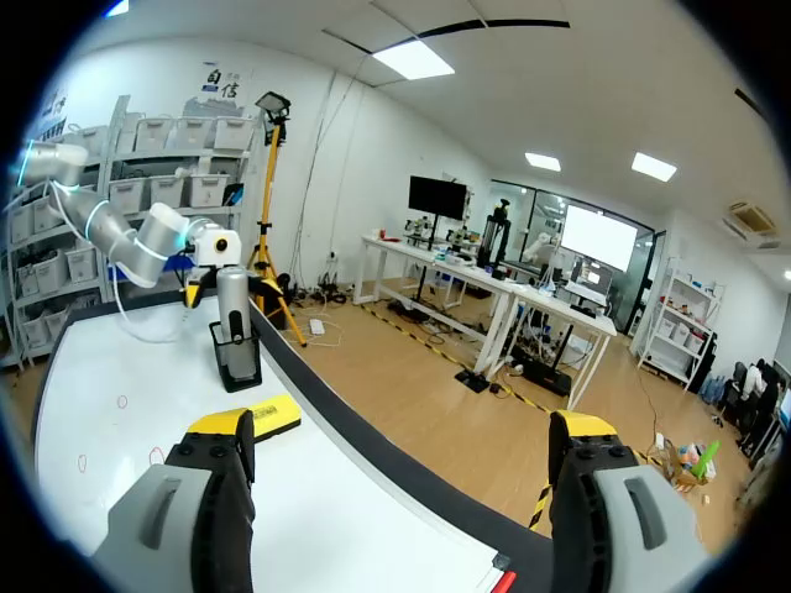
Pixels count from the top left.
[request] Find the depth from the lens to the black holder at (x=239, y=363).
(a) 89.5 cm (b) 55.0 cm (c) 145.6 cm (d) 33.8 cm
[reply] d
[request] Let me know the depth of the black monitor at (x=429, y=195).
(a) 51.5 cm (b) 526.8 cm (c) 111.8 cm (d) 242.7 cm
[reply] d
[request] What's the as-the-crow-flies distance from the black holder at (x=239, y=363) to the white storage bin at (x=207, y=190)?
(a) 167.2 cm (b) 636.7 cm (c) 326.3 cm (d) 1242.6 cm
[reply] a
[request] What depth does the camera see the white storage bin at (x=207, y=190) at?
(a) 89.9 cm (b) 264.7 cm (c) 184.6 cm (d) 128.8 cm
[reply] d
